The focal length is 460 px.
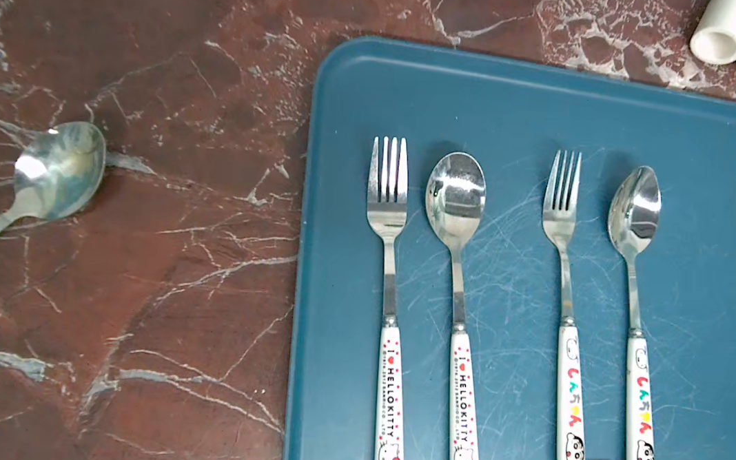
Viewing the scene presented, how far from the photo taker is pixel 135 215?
0.821ft

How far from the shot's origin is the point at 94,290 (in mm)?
242

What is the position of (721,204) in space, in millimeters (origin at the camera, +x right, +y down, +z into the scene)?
(251, -17, 315)

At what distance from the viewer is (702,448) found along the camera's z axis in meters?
0.29

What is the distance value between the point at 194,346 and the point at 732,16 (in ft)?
1.31

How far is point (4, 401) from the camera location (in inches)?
9.05

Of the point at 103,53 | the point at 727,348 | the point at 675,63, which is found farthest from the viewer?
the point at 675,63

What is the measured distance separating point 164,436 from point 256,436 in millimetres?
44

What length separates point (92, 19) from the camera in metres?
0.26

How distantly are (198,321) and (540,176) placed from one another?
0.22 meters

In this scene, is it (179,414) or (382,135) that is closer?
(179,414)

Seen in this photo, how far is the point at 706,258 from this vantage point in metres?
0.31

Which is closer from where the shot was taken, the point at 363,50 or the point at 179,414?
the point at 179,414

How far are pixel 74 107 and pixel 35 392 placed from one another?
0.442 ft

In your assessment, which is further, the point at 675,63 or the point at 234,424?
the point at 675,63

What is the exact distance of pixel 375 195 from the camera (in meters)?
0.27

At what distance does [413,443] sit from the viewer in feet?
0.84

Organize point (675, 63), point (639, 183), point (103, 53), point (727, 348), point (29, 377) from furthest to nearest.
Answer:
point (675, 63)
point (727, 348)
point (639, 183)
point (103, 53)
point (29, 377)

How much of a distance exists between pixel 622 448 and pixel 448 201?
18.0cm

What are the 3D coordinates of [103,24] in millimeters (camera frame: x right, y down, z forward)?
(-144, -106, 259)

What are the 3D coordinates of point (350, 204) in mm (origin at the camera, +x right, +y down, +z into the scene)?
(-9, -14, 267)

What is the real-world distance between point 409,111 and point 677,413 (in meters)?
0.25

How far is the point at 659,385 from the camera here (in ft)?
0.94
